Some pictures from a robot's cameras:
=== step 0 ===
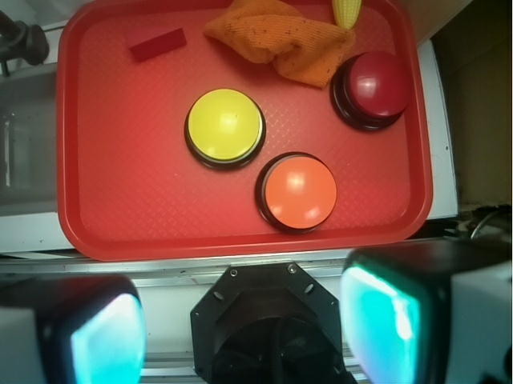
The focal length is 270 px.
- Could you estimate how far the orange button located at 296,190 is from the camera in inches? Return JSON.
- {"value_in": 10.0}
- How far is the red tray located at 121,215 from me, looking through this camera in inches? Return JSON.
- {"value_in": 11.2}
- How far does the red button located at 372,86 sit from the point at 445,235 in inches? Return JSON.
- {"value_in": 7.5}
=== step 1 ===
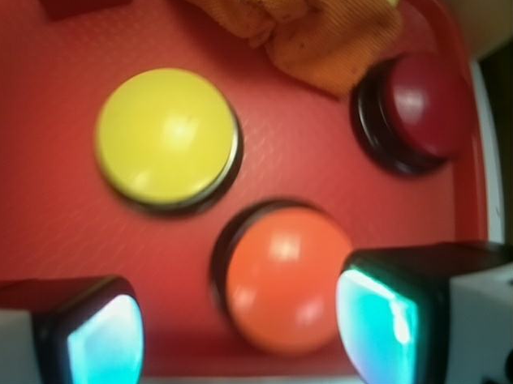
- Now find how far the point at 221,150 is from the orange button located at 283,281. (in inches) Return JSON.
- {"value_in": 2.9}
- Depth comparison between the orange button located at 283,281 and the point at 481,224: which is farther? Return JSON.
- {"value": "point at 481,224"}
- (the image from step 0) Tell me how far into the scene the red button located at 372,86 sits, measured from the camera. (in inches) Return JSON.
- {"value_in": 10.1}
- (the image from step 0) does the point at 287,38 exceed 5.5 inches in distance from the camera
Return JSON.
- {"value": true}
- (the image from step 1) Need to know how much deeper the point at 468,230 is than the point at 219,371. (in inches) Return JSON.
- {"value_in": 1.5}
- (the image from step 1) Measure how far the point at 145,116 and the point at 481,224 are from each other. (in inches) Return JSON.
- {"value_in": 8.9}
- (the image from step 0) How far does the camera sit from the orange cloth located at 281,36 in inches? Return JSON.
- {"value_in": 8.8}
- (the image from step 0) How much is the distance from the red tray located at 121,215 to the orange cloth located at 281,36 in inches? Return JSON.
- {"value_in": 9.4}
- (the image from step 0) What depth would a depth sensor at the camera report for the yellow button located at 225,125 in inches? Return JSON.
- {"value_in": 9.9}
